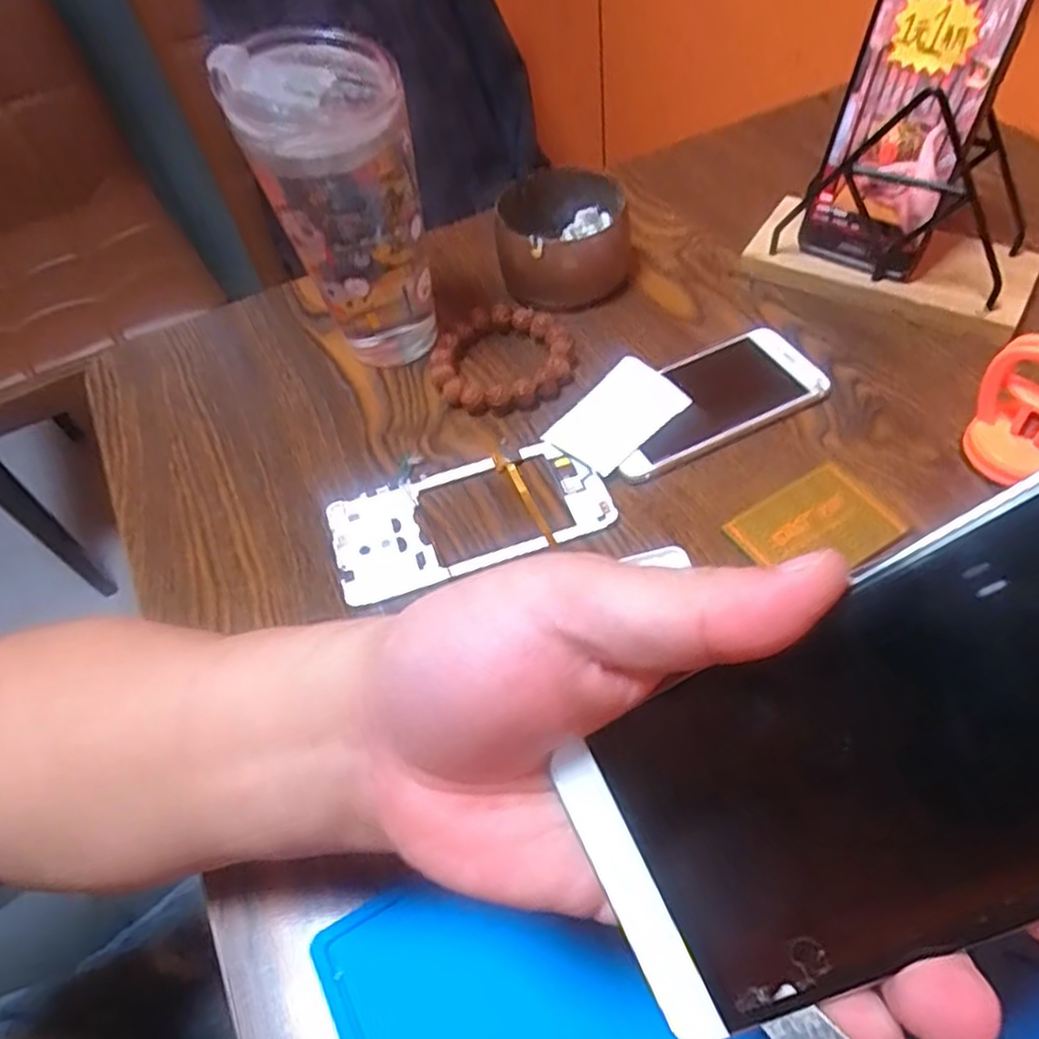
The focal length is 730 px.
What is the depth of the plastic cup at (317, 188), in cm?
41.5
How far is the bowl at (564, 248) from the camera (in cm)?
48.8
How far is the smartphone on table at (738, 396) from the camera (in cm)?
42.0
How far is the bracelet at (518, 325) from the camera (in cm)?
44.6
